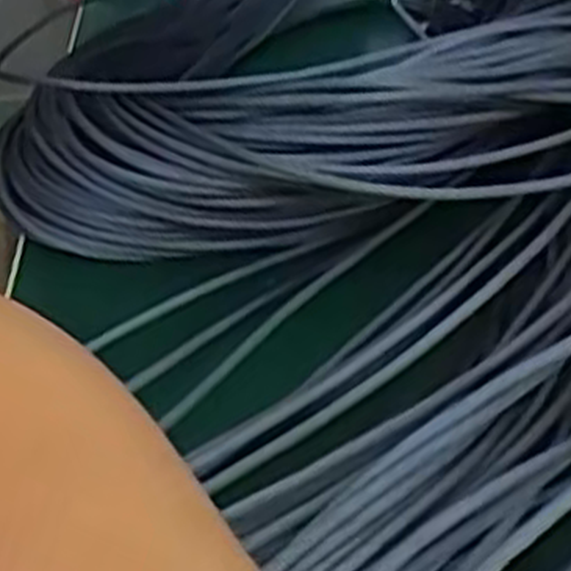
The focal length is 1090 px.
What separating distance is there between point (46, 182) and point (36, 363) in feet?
0.779

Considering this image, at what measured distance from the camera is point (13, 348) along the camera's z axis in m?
0.279

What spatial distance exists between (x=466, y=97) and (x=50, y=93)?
19.8 centimetres

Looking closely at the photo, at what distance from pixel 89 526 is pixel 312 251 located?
0.281 meters

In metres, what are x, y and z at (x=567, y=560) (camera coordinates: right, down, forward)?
(0.071, 0.069, 0.289)

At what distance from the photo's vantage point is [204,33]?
697 mm

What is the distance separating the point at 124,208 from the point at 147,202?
0.046 ft

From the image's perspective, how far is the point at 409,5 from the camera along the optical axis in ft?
2.527

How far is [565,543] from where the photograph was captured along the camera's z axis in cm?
29.4

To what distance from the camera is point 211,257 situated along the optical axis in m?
0.476

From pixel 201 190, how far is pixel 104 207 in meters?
0.054

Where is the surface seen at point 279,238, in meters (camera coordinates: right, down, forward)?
(-0.003, -0.020, 0.469)

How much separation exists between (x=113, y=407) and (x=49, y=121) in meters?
0.277

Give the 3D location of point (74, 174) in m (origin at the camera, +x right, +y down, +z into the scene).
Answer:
(-0.094, -0.049, 0.479)

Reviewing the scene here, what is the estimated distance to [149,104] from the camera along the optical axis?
469 millimetres

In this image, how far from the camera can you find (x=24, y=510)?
0.736 feet

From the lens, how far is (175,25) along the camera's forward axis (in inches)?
28.34

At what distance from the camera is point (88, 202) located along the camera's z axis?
47.8cm
